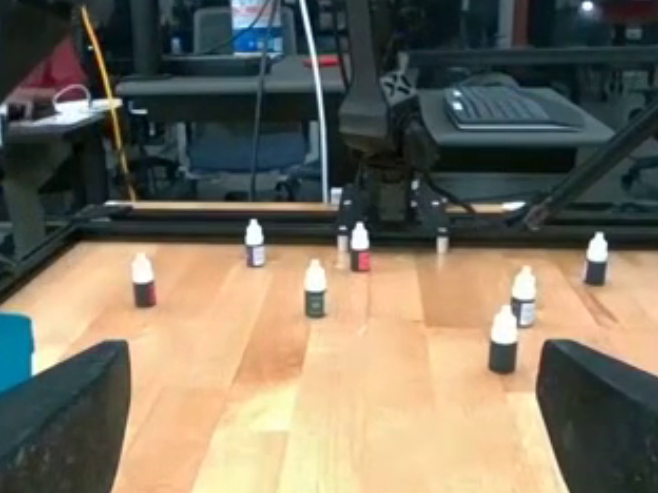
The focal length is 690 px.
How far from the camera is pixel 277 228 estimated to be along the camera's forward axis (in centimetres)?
78.5

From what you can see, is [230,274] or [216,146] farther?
[216,146]

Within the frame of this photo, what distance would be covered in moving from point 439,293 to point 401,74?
0.235 metres

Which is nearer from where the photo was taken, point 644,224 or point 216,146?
point 644,224

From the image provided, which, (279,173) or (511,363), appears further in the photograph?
(279,173)

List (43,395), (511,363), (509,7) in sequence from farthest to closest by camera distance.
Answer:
1. (509,7)
2. (511,363)
3. (43,395)

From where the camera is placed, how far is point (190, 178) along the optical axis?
2379 millimetres

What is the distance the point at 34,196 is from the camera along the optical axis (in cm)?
196.5

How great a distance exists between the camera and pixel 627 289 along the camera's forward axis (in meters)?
0.646

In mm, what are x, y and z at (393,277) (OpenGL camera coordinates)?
(61, -30, -672)

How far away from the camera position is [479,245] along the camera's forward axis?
762 mm

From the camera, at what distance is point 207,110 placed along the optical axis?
1097mm

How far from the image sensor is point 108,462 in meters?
0.094

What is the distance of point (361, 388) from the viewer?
1.550ft

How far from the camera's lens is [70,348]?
0.522 m

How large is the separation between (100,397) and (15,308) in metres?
0.568

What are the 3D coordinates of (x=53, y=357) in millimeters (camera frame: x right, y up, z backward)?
(-213, -85, -511)

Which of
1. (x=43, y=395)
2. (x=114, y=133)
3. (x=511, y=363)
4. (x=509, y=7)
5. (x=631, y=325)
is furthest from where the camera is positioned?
(x=509, y=7)

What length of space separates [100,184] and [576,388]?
2.099 meters

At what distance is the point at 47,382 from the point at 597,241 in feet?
2.137

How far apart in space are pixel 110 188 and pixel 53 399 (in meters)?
2.107

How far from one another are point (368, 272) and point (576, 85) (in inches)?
84.81

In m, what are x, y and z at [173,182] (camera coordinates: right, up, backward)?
(-0.548, 0.225, -2.369)
